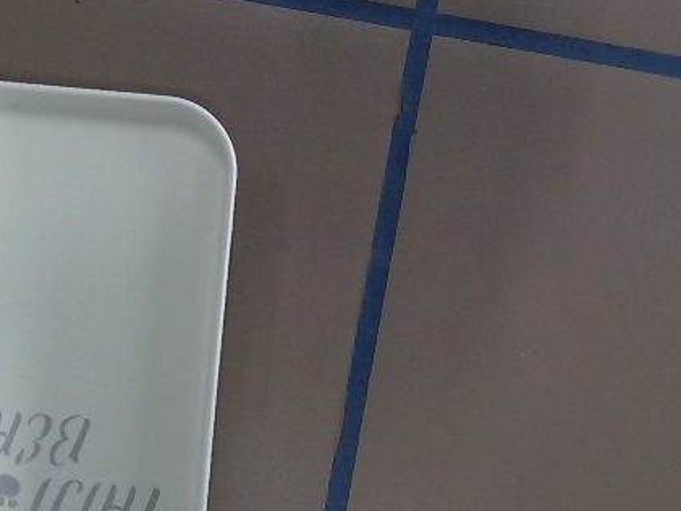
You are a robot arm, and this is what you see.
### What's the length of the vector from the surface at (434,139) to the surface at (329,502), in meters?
0.177 meters.

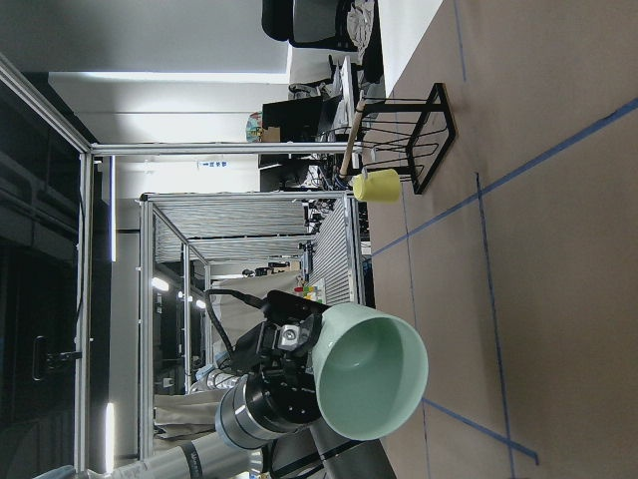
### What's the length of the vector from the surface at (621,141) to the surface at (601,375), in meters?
0.257 meters.

